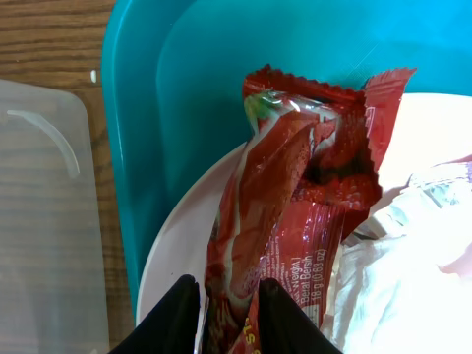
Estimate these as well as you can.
Work out how much the end effector should move sideways and vertically to point at the round white plate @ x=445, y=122.
Answer: right by 2.6 inches / up by 1.8 inches
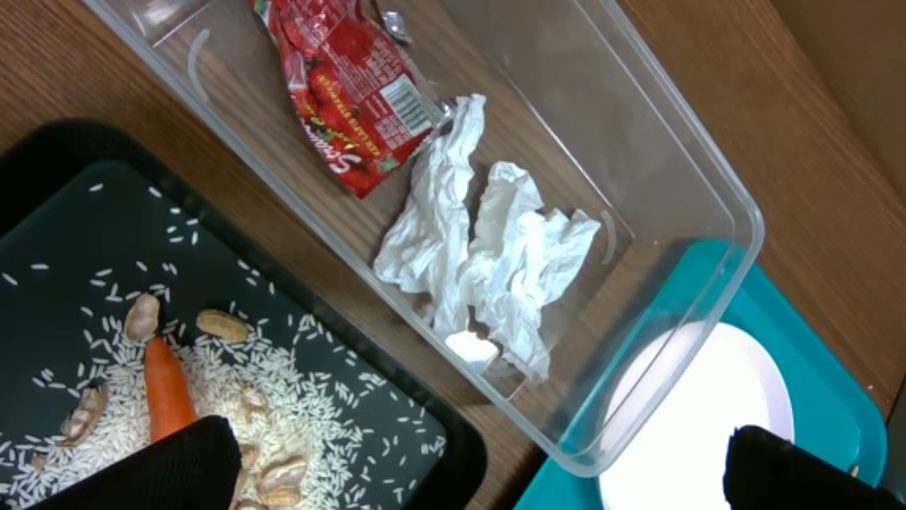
Work out how much the end effector should move sideways and vertically to point at the red snack wrapper.
Answer: left by 2.5 inches / up by 0.8 inches
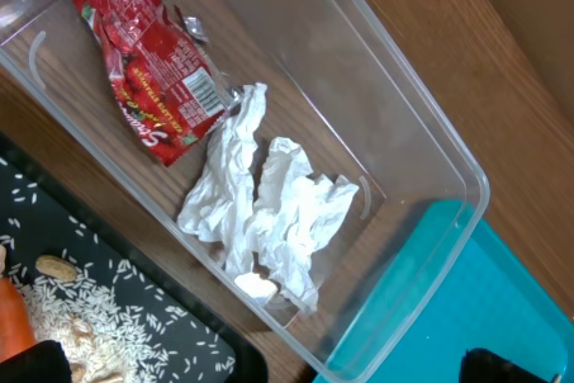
Work out how much the end effector should move sideways and vertically to point at the red wrapper.
Answer: left by 2.9 inches / up by 1.6 inches
